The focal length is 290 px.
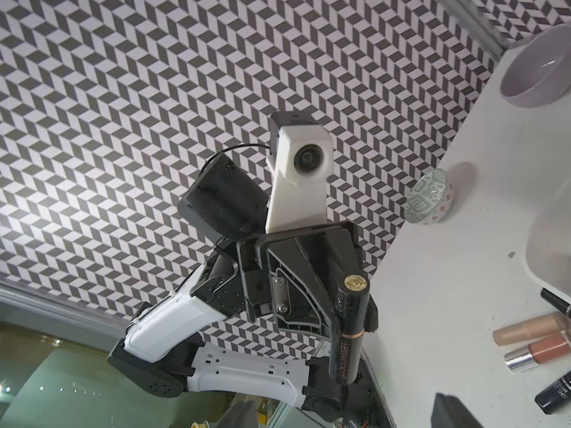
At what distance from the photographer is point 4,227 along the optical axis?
2.124ft

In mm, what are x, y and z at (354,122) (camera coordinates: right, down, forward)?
(165, -196, 675)

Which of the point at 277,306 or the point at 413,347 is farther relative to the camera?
the point at 413,347

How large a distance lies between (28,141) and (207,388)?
0.53 metres

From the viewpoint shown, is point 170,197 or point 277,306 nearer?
point 277,306

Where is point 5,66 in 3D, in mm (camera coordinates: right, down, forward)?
(-460, -224, 583)

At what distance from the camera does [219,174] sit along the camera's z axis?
27.9 centimetres

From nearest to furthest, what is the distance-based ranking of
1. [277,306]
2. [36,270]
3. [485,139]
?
[277,306], [485,139], [36,270]

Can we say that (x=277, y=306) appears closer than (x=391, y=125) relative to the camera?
Yes

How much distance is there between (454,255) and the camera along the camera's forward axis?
18.48 inches

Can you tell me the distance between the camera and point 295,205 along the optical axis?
22.5 cm

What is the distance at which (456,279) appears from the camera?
44.0 centimetres

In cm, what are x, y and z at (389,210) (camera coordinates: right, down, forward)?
(27.6, -0.8, 73.0)

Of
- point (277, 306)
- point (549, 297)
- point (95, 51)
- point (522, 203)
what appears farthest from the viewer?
point (95, 51)

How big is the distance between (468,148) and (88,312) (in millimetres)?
901

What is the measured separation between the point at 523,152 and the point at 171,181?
26.01 inches

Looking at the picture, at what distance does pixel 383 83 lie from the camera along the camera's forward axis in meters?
0.66

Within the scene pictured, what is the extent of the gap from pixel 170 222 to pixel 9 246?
30.0 cm

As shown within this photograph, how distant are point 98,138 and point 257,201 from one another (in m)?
0.48

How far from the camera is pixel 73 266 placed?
2.237 feet

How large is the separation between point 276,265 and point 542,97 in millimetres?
498

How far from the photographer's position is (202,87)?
0.62 metres

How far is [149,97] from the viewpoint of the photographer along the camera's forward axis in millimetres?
618
